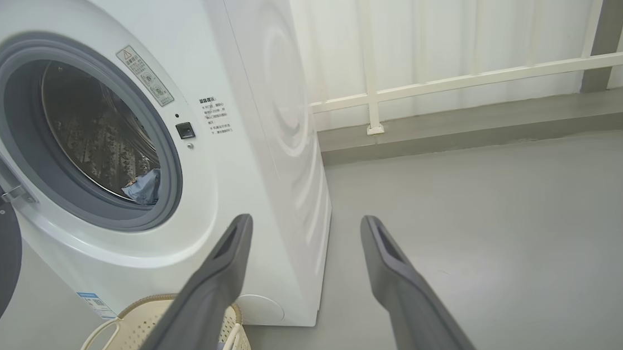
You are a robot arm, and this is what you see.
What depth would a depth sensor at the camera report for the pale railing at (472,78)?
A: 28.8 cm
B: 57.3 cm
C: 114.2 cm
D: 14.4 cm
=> C: 114.2 cm
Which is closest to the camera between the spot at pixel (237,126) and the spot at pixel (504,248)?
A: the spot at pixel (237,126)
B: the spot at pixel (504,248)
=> A: the spot at pixel (237,126)
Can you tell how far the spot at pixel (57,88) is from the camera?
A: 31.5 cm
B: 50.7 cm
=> B: 50.7 cm
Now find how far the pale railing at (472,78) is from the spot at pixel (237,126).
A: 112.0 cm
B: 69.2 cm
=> A: 112.0 cm
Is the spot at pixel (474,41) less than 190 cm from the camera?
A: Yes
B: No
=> A: Yes
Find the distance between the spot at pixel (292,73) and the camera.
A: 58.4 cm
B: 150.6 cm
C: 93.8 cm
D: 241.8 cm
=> A: 58.4 cm
